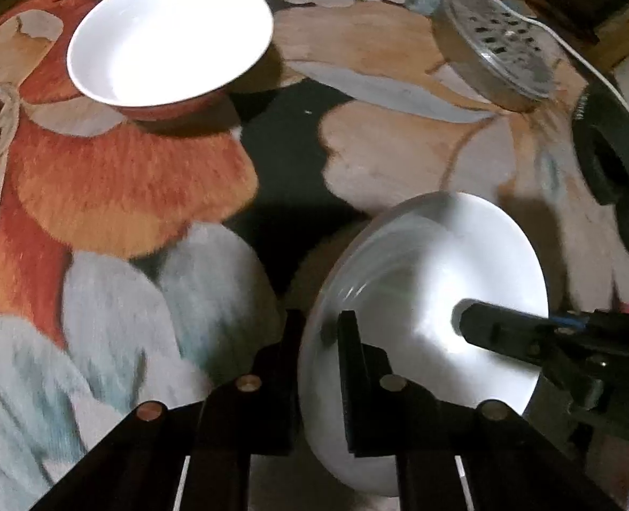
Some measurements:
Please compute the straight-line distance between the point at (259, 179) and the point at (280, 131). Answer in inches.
1.3 in
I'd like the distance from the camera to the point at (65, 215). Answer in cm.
14.4 cm
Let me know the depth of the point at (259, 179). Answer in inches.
6.9 in
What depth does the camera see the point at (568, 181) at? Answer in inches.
9.9 in
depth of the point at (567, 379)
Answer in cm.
7.0 cm
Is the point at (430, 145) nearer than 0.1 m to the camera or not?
No
